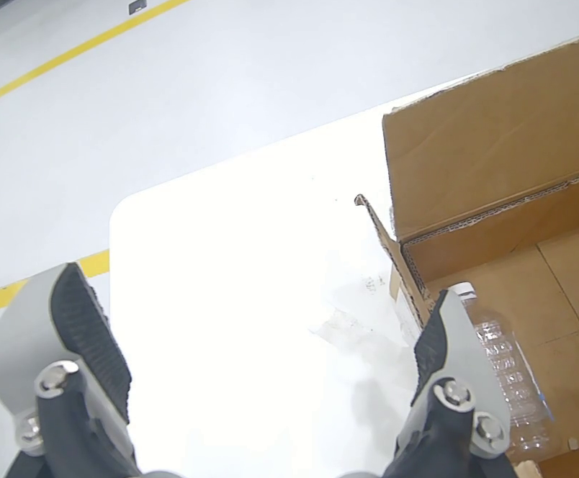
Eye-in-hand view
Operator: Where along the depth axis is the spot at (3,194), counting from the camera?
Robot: 63.8 in
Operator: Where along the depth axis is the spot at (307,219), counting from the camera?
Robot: 20.5 in
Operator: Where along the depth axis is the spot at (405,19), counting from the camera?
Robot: 60.2 in
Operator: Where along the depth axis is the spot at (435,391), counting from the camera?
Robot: 3.3 in
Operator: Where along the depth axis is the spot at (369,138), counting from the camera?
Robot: 21.8 in
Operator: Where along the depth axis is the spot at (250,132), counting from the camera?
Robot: 56.6 in
